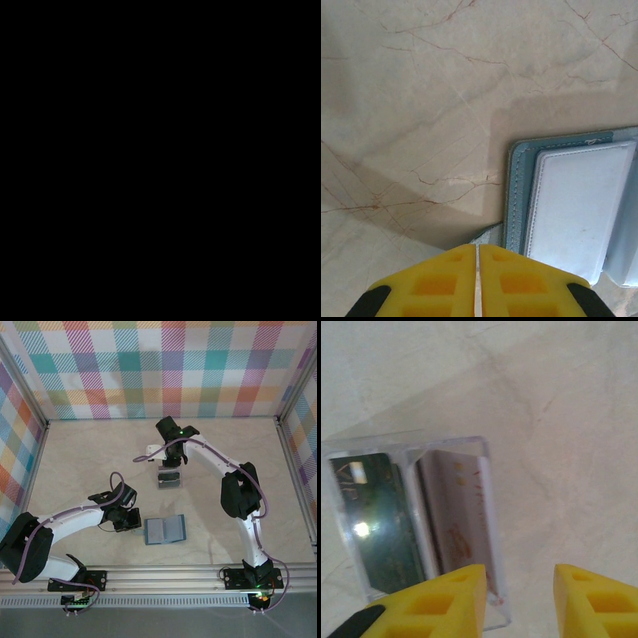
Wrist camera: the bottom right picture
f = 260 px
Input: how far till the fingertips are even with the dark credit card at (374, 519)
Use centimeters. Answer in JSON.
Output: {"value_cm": 3}
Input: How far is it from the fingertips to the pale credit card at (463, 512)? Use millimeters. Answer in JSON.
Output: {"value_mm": 57}
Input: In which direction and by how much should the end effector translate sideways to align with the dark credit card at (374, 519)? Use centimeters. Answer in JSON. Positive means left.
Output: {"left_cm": 7}
